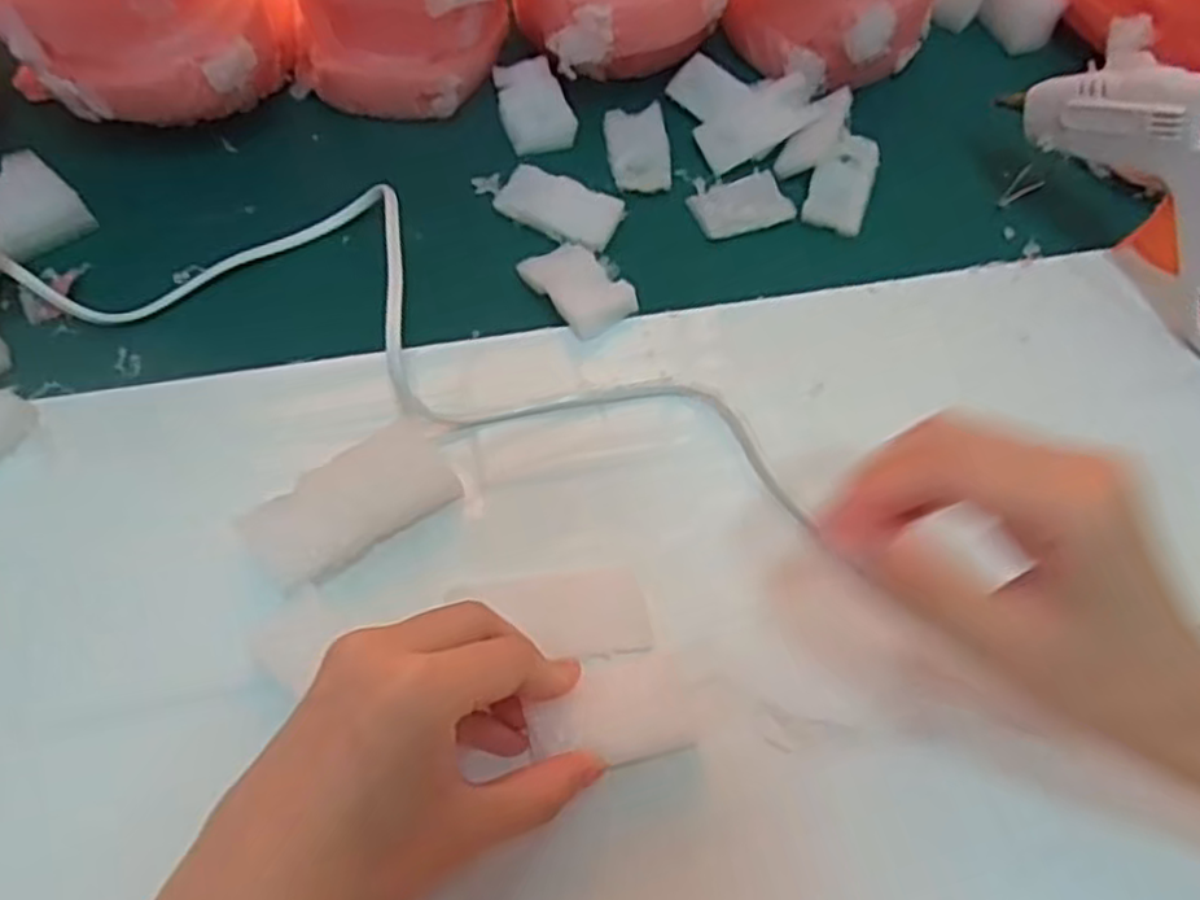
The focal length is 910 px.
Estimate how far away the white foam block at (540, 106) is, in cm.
44.4
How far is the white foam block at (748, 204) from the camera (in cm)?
42.3
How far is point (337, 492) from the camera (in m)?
0.32
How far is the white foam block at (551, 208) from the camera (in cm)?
41.2
